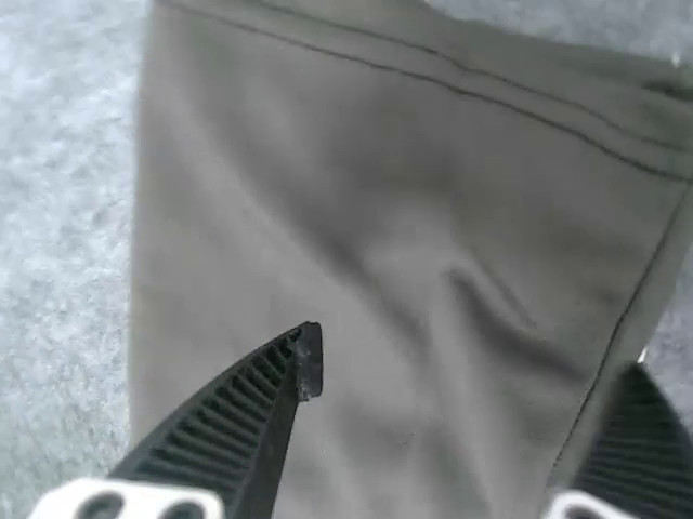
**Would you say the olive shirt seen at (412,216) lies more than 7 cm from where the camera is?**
Yes

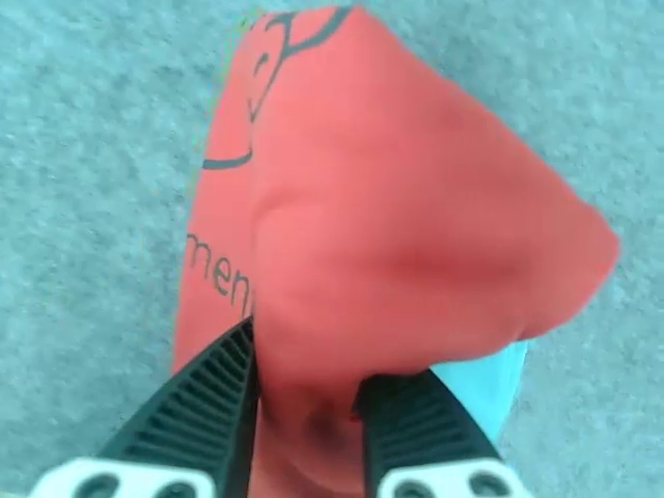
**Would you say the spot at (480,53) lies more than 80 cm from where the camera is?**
No

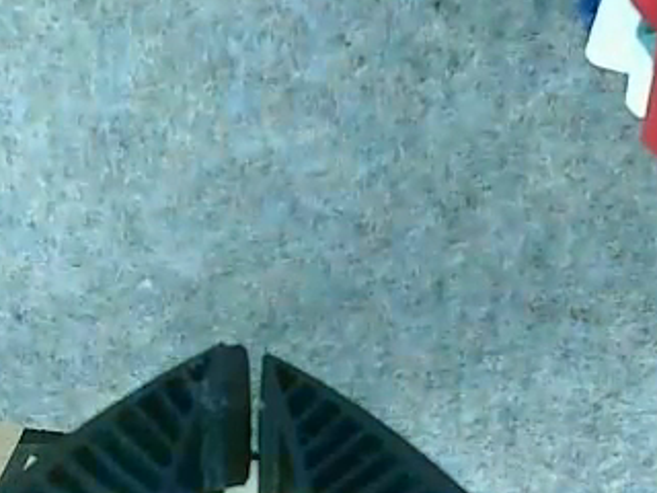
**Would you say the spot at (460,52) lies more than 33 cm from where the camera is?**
No

